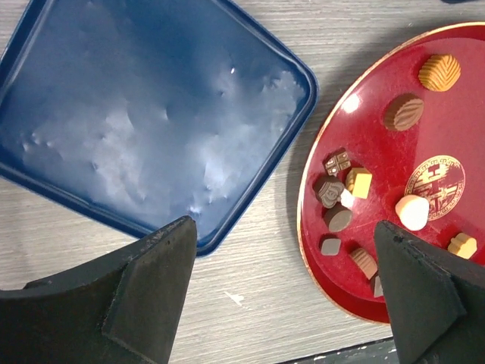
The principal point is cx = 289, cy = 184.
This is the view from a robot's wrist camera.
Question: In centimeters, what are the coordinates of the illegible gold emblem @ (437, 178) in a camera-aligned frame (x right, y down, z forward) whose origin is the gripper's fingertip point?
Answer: 15.1, -2.3, 17.8

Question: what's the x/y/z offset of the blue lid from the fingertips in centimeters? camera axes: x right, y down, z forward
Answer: -10.4, -7.2, 9.2

